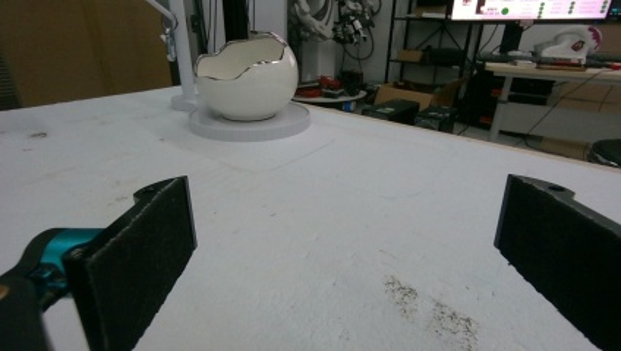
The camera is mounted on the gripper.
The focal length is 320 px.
Looking at the white egg-shaped bowl, how wide is it? Use centimetres. Tell me briefly.
My estimate is 12.4 cm.
So how far away from us is the white egg-shaped bowl in this picture? Use centimetres. Tell me briefly.
About 36.3 cm.
